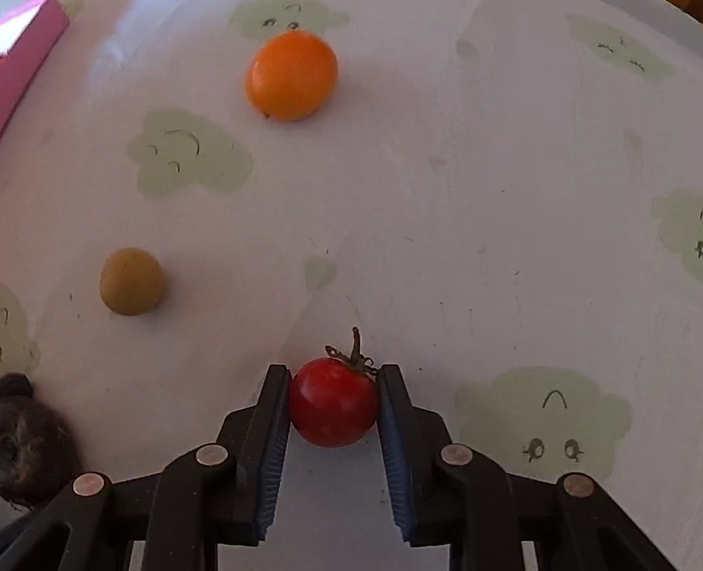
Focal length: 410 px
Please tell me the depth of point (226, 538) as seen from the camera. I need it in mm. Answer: 66 millimeters.
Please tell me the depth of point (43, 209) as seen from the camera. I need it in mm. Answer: 155 millimeters.
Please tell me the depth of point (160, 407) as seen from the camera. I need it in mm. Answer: 127 millimeters.
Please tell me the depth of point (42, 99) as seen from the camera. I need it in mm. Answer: 180 millimeters.
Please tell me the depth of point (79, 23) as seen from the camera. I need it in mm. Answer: 204 millimeters.
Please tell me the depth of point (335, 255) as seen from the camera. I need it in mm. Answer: 142 millimeters.
